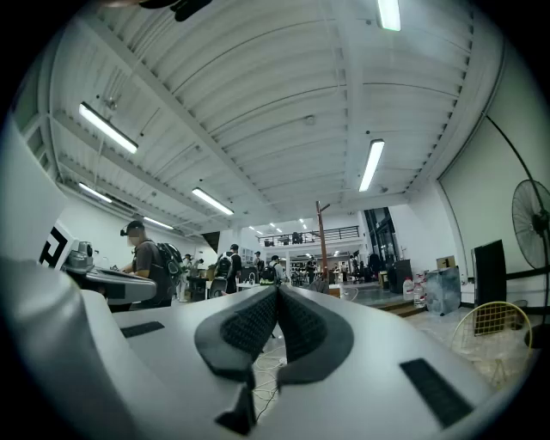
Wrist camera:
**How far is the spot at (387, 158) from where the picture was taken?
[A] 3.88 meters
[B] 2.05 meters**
B

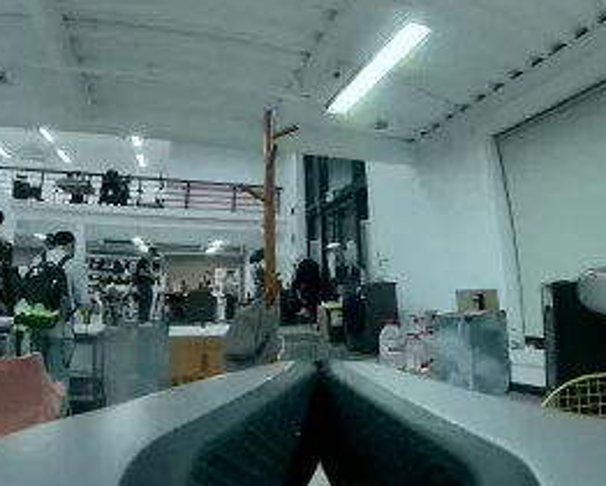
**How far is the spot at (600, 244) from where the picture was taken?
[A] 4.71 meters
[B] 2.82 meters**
B

